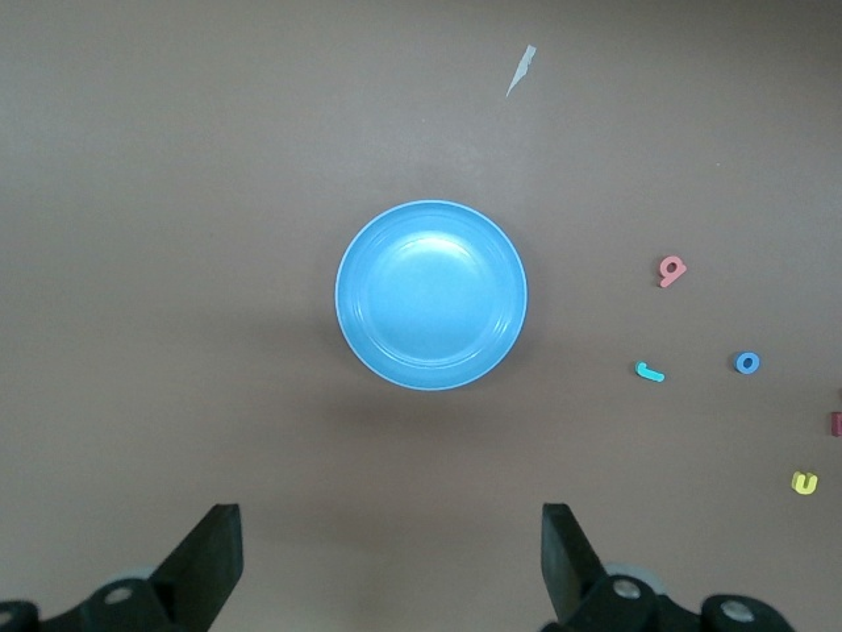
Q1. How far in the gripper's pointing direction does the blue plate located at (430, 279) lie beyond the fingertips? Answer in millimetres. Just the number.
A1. 383

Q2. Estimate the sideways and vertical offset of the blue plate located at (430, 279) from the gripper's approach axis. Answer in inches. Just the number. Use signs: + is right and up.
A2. (+0.6, +2.9)

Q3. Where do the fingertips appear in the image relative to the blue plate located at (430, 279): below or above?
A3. below

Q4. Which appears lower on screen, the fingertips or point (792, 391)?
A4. the fingertips

